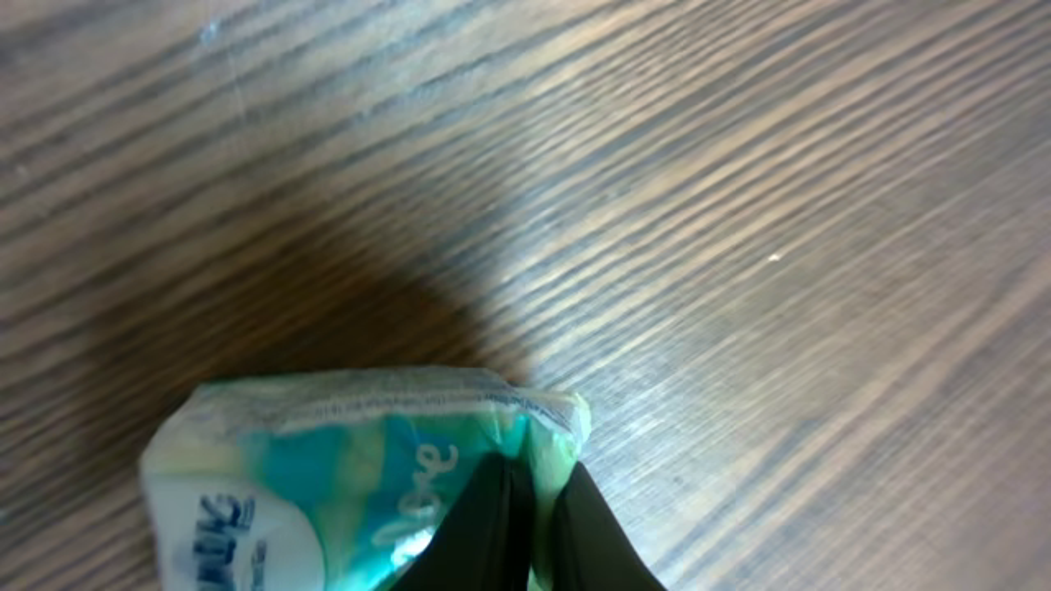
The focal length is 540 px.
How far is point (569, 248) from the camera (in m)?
0.112
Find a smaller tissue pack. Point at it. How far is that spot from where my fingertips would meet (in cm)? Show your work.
Where the fingertips would meet: pixel (522, 486), depth ≈ 9.5 cm
Smaller tissue pack: pixel (307, 467), depth ≈ 8.2 cm
Forward = object depth − fingertip depth = 8.2 − 9.5 = -1.3 cm
Right of the fingertips ≈ -3.3 cm
Down from the fingertips ≈ -0.7 cm
Straight-line distance = √(forward² + right² + down²) = √((-1.3)² + (-3.3)² + (-0.7)²) = 3.6 cm
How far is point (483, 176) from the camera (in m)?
0.104
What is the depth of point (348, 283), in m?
0.102
